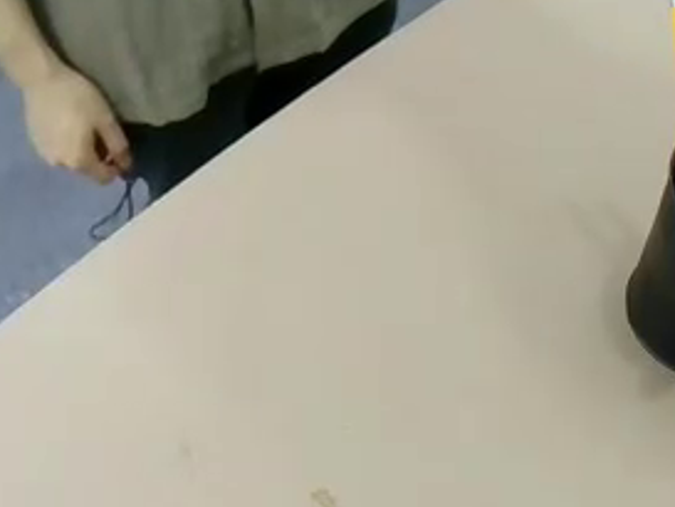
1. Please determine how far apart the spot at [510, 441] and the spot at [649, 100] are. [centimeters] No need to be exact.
23 centimeters
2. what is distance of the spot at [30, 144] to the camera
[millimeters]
1789 millimeters
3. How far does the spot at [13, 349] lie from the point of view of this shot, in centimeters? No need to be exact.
44 centimeters
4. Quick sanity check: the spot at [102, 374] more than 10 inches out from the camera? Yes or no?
yes
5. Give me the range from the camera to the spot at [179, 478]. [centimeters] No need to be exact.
40 centimeters
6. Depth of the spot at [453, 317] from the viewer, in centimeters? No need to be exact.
43 centimeters
